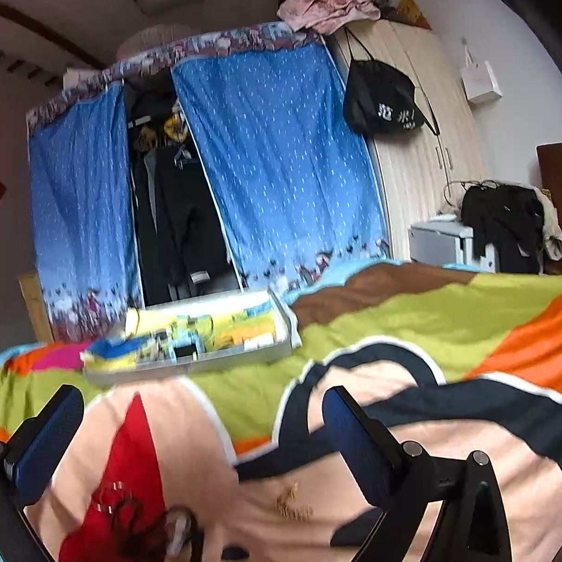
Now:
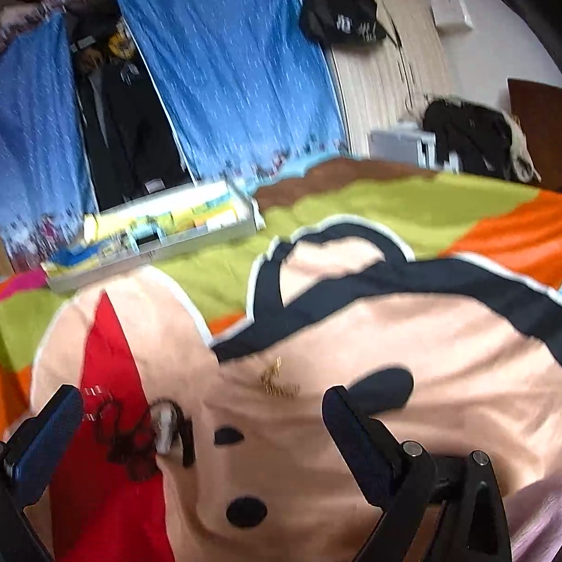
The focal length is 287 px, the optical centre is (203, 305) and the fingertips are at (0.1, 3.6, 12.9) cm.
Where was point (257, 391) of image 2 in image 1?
[271, 512]
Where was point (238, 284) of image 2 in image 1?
[267, 408]
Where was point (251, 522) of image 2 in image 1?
out of view
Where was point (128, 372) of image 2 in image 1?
[150, 476]
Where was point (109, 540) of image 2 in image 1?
out of view
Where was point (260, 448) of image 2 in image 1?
out of view
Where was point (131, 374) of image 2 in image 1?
[153, 479]
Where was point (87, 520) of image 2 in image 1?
out of view
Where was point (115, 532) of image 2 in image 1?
out of view
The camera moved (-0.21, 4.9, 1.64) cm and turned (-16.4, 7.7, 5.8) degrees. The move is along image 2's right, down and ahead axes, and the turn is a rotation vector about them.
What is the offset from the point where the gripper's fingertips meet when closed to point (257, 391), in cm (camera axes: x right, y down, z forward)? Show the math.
Match in image 1: (271, 512)
Lens distortion: too large to triangulate
Depth ≈ 29.3 cm
Right of the camera ≈ 5.9 cm
Down from the camera ≈ 9.2 cm
Offset = (right, down, depth) − fingertips = (5.9, 9.2, 29.3) − (0.1, 3.6, 12.9) = (5.8, 5.6, 16.4) cm
Would closing now pinch that exact spot? no
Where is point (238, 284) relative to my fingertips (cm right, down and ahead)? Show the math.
Match in image 1: (267, 408)
Lens distortion: too large to triangulate
Depth ≈ 36.8 cm
Right of the camera = (x − centre x) × depth / focal length = (238 − 203) × 36.8 / 287 = 4.5 cm
Down from the camera = (y − centre y) × depth / focal length = (284 − 305) × 36.8 / 287 = -2.7 cm
Offset = (right, down, depth) − fingertips = (4.5, -2.7, 36.8) − (0.1, 3.6, 12.9) = (4.4, -6.3, 23.9) cm
Would closing now pinch that exact spot? no
